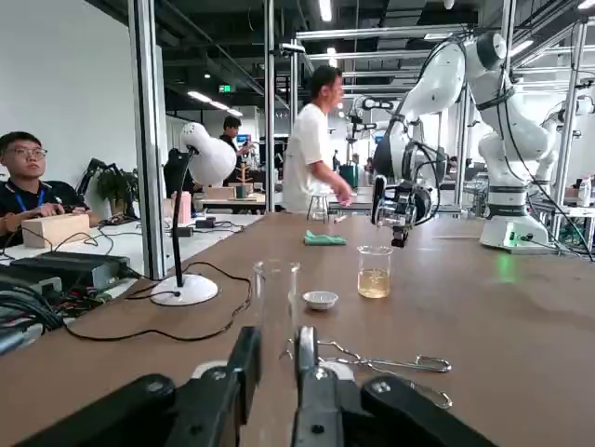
**Question:** I'd like the distance from the camera to pixel (502, 199). Give it in cm. Number only.
**Answer:** 118.5

**Question:** Where along the depth axis is pixel (448, 345), counting from the camera, in cm? Number only.
**Answer:** 56.1

**Question:** What's the distance from my viewpoint to pixel (323, 266), in cm? Number only.
**Answer:** 98.9

**Question:** camera to pixel (303, 344) distance pls
Give it in cm. Number only.
**Answer:** 13.1

**Question:** Checking: how far is pixel (295, 247) from my camera right now, in cm? Number only.
**Answer:** 121.8

